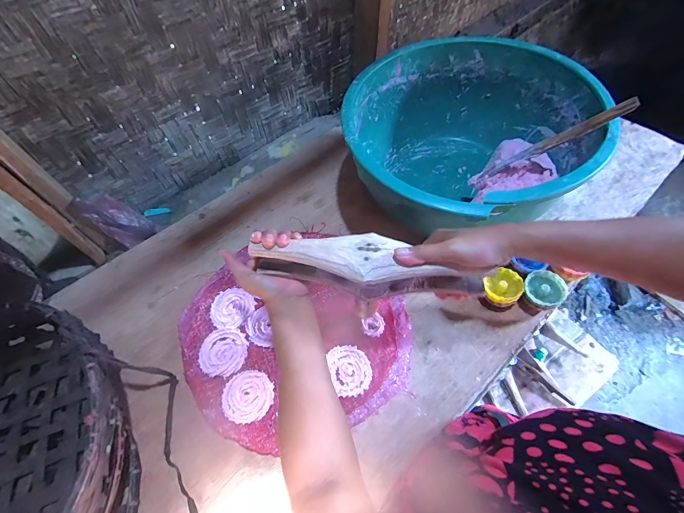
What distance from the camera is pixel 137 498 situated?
0.449 meters

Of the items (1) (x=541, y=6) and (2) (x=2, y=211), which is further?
(1) (x=541, y=6)

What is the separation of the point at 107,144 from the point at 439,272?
71.5cm

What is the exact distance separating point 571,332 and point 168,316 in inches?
46.85

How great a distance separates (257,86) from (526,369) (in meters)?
1.136

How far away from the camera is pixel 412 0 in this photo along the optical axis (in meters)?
0.951

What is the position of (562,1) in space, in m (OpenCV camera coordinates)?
(0.920, -1.062, 1.377)

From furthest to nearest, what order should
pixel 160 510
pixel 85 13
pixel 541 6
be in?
pixel 541 6 > pixel 85 13 > pixel 160 510

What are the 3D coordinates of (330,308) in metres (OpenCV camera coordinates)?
(-0.020, 0.092, 0.581)

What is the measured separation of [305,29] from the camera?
813 millimetres

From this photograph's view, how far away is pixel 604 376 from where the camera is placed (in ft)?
3.414

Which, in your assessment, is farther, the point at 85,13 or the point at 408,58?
the point at 408,58

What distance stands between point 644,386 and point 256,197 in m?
1.555

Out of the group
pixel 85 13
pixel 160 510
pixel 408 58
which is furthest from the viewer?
pixel 408 58

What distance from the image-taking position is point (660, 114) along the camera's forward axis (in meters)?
1.367

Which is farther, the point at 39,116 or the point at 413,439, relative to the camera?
the point at 39,116

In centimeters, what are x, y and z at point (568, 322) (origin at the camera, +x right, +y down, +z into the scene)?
(76.7, 22.3, 111.7)

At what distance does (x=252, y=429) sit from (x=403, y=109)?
698 mm

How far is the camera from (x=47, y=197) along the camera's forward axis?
60.3 centimetres

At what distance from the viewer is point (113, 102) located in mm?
647

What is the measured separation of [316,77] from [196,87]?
0.336 meters

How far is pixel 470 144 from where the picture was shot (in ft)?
2.552

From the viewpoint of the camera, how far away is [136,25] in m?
0.591
